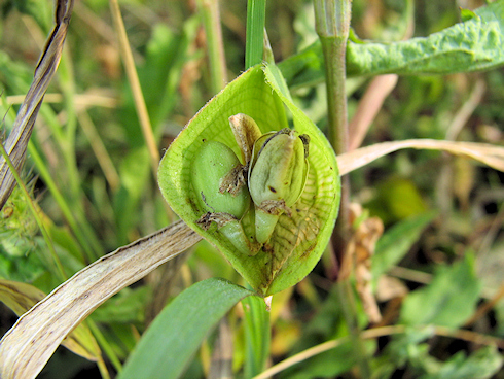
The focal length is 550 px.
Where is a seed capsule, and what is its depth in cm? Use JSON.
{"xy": [221, 194], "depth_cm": 5.4}
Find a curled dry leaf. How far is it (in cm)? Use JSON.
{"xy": [363, 259], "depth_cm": 7.8}
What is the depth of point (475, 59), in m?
0.06
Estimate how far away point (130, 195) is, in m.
0.10
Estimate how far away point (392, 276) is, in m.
0.11
